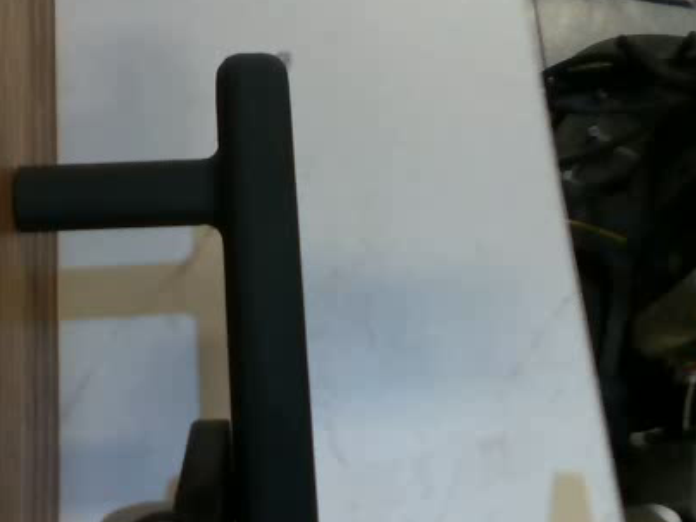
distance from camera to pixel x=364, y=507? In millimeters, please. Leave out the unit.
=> 255
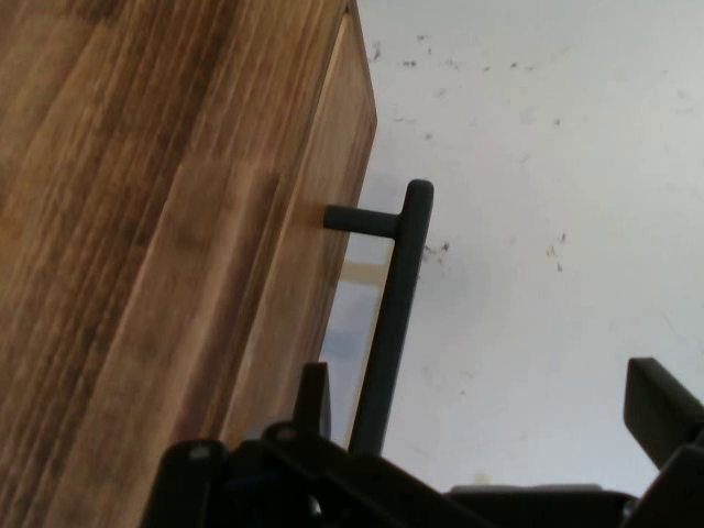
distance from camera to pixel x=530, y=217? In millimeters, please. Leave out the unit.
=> 414
